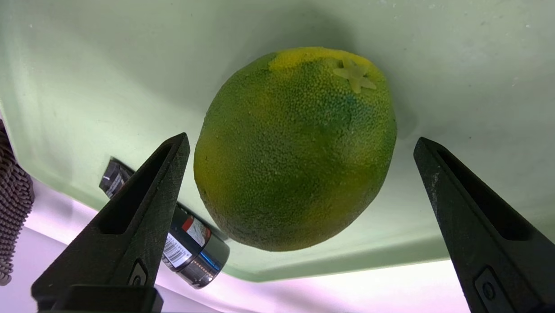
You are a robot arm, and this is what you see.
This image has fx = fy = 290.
how far away is the spot at pixel x=113, y=144 from the camera in this shot
21.1 centimeters
Figure out whether the spot at pixel x=399, y=232 or the spot at pixel x=467, y=296 is nearer the camera.
the spot at pixel x=467, y=296
What's the depth of the green lime at pixel x=296, y=148 in this frame?
7.0 centimeters
